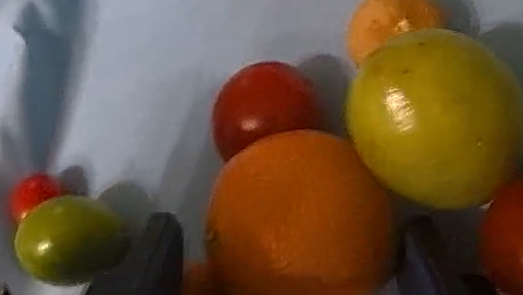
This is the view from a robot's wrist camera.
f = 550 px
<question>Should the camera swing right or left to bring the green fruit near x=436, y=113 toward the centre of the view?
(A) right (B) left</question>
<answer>A</answer>
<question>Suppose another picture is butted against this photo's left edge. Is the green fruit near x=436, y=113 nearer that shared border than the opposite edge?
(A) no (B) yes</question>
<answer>A</answer>
